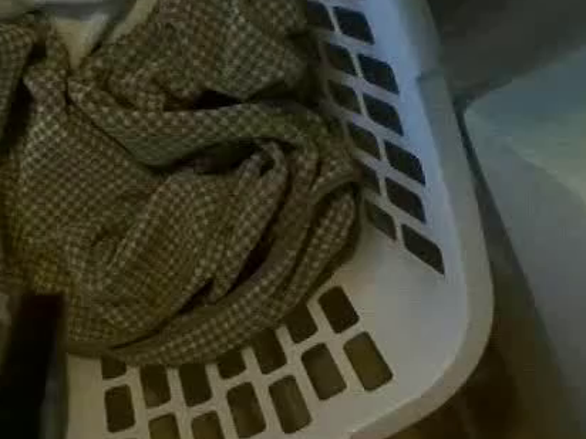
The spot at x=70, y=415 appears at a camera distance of 0.808 m.
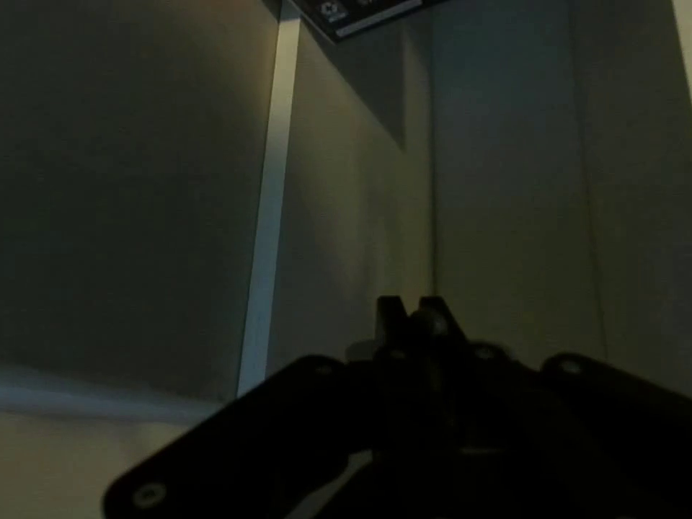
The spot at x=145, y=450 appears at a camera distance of 0.692 m.
